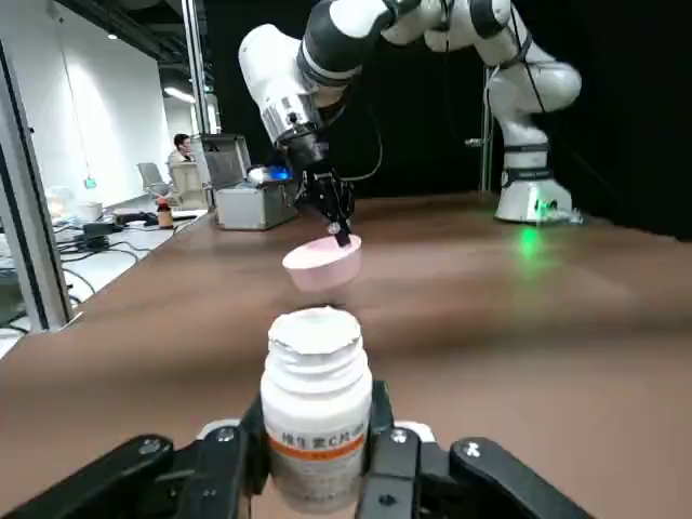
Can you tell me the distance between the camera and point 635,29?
0.928 m

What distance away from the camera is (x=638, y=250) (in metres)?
0.790

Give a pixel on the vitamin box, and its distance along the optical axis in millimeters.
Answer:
(316, 415), 113 millimeters

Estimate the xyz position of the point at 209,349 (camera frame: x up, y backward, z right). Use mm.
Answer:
(-102, -506, -167)

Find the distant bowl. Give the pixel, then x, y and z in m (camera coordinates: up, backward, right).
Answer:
(321, 263), at (0.003, -0.601, -0.037)

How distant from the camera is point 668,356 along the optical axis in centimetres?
42.9

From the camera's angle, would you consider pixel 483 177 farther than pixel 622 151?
Yes

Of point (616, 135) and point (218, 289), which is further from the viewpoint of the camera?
point (616, 135)

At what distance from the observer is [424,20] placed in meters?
0.865

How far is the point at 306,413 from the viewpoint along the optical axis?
11.3 centimetres

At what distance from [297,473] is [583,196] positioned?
1287mm

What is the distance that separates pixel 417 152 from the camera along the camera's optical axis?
1.739 meters

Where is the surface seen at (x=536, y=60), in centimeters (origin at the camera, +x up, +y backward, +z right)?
(48.7, -98.5, 44.8)

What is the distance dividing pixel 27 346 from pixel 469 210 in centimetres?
112.9

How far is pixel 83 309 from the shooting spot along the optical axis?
2.171ft

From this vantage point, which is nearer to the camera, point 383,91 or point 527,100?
point 527,100

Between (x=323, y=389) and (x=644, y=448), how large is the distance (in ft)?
1.048

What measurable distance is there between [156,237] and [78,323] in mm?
635

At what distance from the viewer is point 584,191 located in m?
1.180
